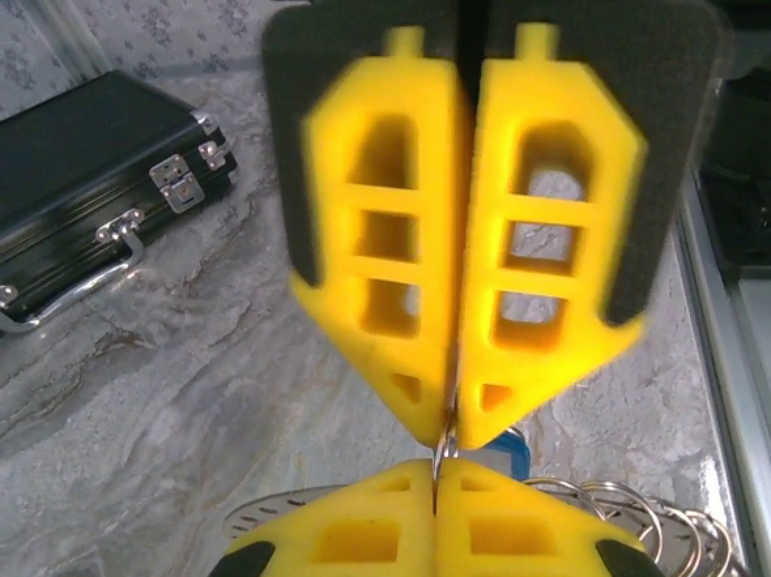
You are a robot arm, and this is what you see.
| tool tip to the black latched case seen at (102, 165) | 38 cm |
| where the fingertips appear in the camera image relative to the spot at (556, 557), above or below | above |
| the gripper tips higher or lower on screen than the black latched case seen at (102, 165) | lower |
